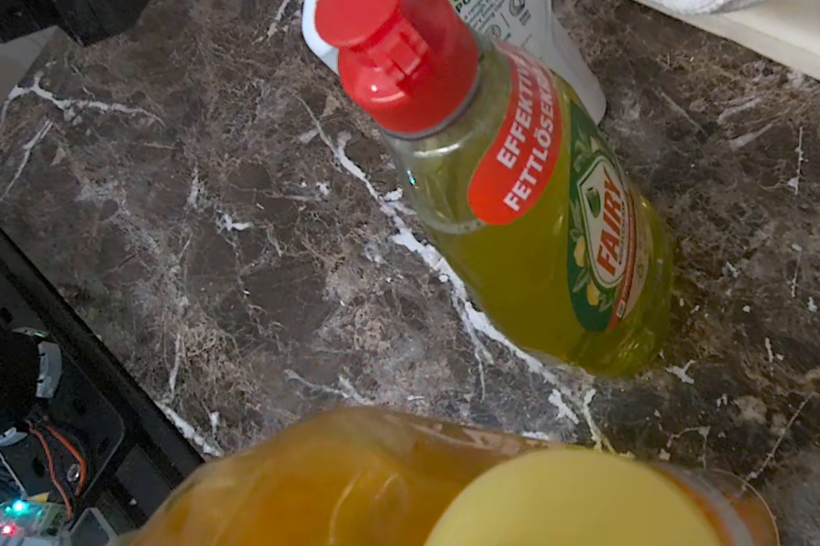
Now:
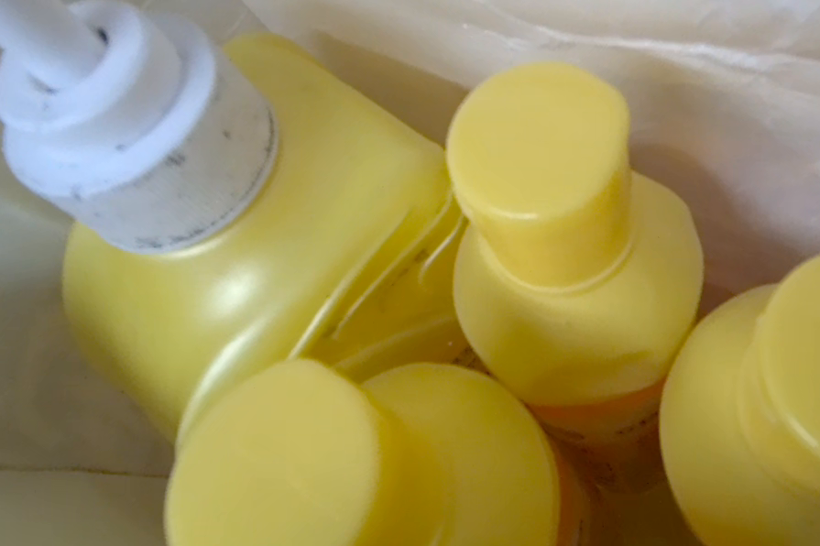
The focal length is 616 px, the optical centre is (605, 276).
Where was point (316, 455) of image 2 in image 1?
out of view
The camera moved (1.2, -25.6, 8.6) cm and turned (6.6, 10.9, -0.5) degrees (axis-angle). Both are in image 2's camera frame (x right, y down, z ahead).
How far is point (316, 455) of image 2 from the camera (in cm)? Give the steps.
Same point in image 1: out of view, so can't triangulate
Estimated depth ≈ 7.7 cm
